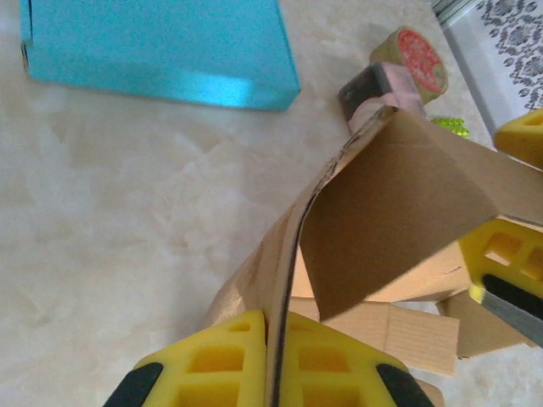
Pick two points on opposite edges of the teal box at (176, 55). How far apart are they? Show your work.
Physical size ≈ 19.8 cm
Endpoints: (24, 55), (291, 55)
Size in pixels = 291 - 24 = 267 px
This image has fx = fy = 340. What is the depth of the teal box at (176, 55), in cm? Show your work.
Depth = focal length * physical size / size in pixels = 340 * 19.8 / 267 = 25.2 cm
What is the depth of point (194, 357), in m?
0.07
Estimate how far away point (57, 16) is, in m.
0.20
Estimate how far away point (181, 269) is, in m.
0.22
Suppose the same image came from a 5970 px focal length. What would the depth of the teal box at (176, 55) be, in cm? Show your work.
Depth = focal length * physical size / size in pixels = 5970 * 19.8 / 267 = 442.7 cm
